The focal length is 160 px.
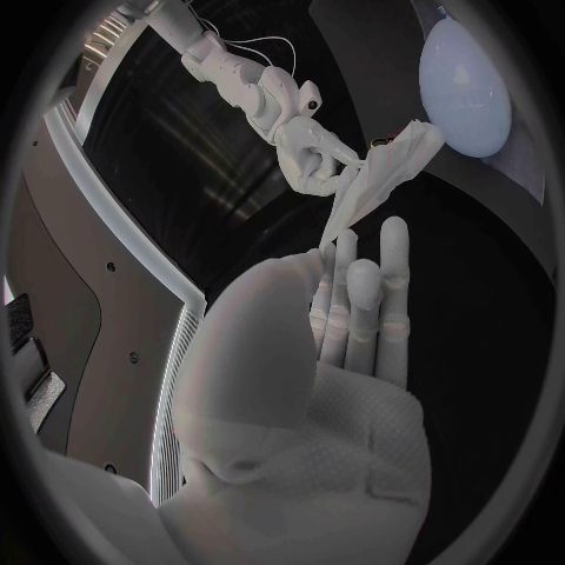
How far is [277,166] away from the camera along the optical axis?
1.04 metres
